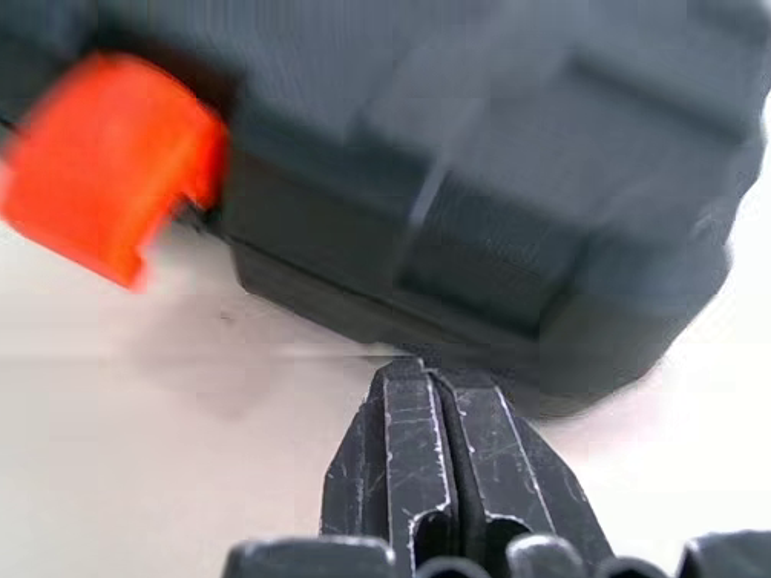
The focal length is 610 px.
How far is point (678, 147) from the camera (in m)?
0.117
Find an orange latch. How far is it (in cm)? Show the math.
Pixel: (121, 144)
Edge pixels: (50, 247), (182, 86)
Size in pixels = sqrt((182 - 50)^2 + (247 - 86)^2) = 208 px
Physical size ≈ 3.8 cm
Distance = focal length * physical size / size in pixels = 610 * 3.8 / 208 = 11.1 cm
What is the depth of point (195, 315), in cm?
15.5
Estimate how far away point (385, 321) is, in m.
0.127
